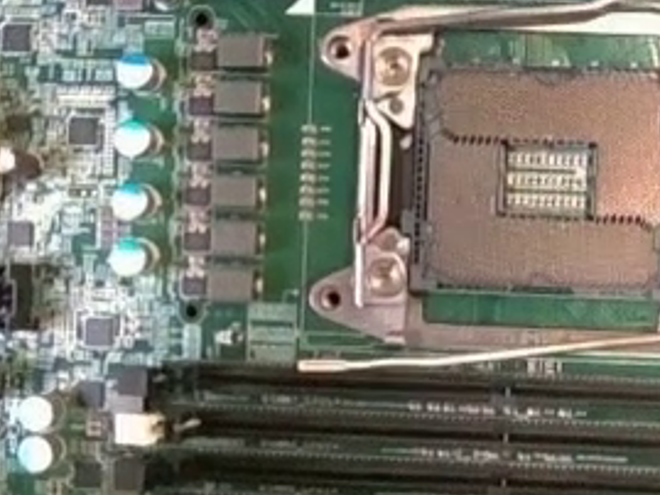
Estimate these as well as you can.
- please estimate depth for the spot at (641, 136)
Measure in cm. Number only.
= 21.0
- Give me the range from the camera to the spot at (364, 297). Measure in cm. Number only.
= 21.4
- Quick one: depth of the spot at (641, 226), in cm? Number only.
= 20.9
- Work out how far the spot at (92, 415) is from the camera's viewpoint. Measure in cm. Number only.
= 22.6
- For this image, determine the depth of the spot at (143, 444). Measure in cm. Number only.
= 20.5
- Less than 45 centimeters from the camera: is that where the spot at (479, 116) is? Return a boolean.
= true
